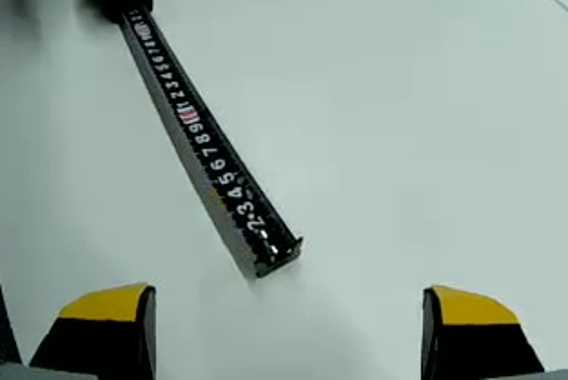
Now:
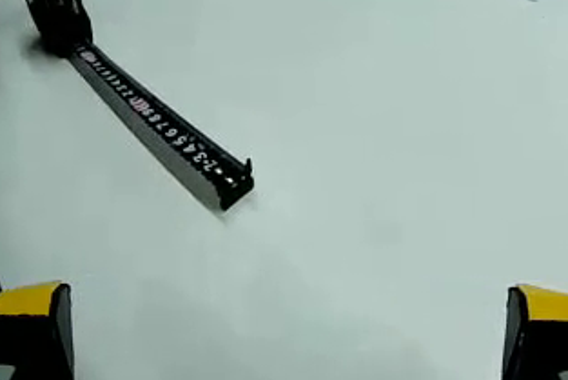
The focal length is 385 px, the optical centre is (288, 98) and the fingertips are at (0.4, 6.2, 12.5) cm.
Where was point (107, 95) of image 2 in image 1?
[155, 87]
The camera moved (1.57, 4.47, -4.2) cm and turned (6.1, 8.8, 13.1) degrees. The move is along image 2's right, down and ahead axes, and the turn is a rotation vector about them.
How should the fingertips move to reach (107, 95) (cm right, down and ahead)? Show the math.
Match in image 1: (155, 87)
Lens distortion: noticeable, but triangulation still works here
With the camera's turn undone = (155, 87) rotated by (-6.1, -8.8, -13.1) degrees = (90, 168)
Shift in y = 168 - 95 = 73 px
Pixels from centre = 168 - 98 = 70 px
Depth = (focal length · move down - pixels from centre · move ahead) / shift = (385 · 4.47 - 70 · (-4.2)) / 73 = (1720.95 - (-294)) / 73 = 2014.95 / 73 = 27.6 cm
Right of the camera ≈ -14.0 cm
Down from the camera ≈ -0.2 cm
From the fingertips = (right, down, depth) - fingertips = (-14.0, -0.2, 27.6) - (0.4, 6.2, 12.5) = (-14.4, -6.4, 15.1) cm
Is that point where the fingertips would close? no
